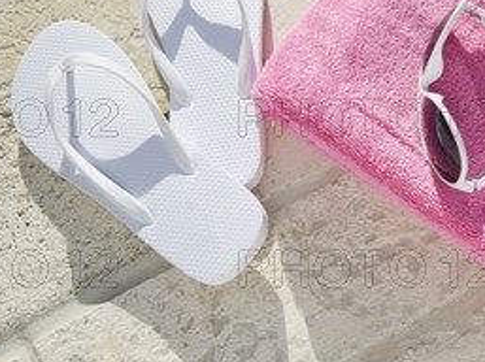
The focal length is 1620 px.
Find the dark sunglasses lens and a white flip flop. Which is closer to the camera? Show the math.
Dark sunglasses lens: pixel (440, 144), depth ≈ 132.3 cm
White flip flop: pixel (204, 32), depth ≈ 147.6 cm
Compare the depths: 132.3 < 147.6
Closer to the camera: dark sunglasses lens
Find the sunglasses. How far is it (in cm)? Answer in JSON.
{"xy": [444, 121], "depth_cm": 132.3}
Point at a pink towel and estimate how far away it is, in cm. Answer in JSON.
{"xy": [482, 83], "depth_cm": 136.5}
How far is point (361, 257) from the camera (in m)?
1.418
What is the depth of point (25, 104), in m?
1.470
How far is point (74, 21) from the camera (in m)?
1.485
